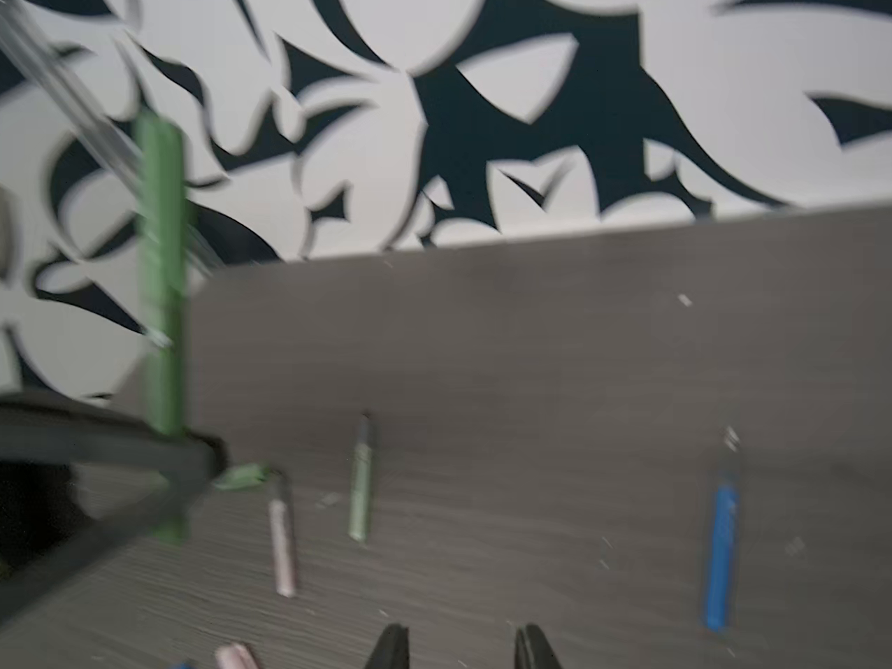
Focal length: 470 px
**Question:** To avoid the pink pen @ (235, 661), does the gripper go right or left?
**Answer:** Right

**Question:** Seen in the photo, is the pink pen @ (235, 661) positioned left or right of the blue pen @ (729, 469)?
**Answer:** Left

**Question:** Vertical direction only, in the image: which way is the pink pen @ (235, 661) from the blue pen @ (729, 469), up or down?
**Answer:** Down

